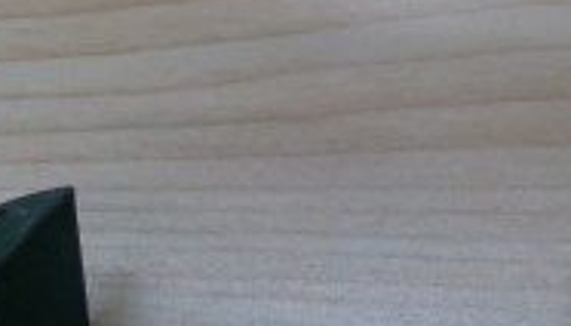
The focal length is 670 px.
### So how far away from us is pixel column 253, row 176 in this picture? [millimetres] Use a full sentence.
Measured from the camera, pixel column 253, row 176 is 115 mm away.

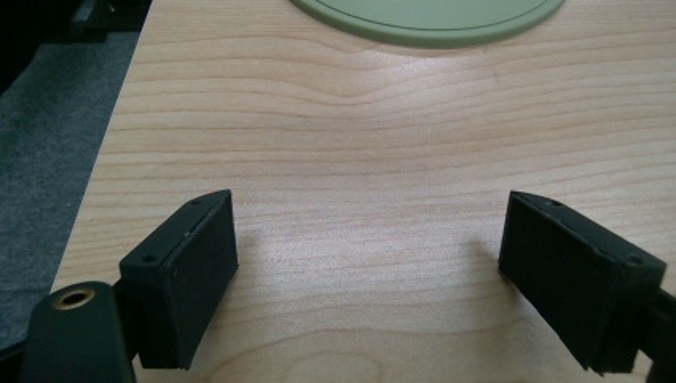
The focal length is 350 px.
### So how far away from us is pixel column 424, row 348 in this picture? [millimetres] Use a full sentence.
Measured from the camera, pixel column 424, row 348 is 90 mm away.

